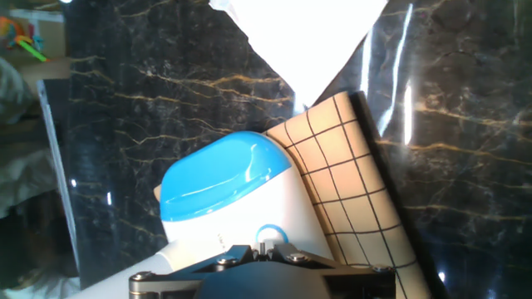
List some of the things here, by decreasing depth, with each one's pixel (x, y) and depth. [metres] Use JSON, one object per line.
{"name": "colorful plastic toy", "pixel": [14, 35], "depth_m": 1.493}
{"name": "cardboard box", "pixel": [49, 26], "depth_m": 1.421}
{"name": "white and blue bottle", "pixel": [243, 188], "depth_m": 0.277}
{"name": "white paper", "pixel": [307, 43], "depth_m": 0.261}
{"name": "beige checkered cloth", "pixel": [362, 227], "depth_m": 0.245}

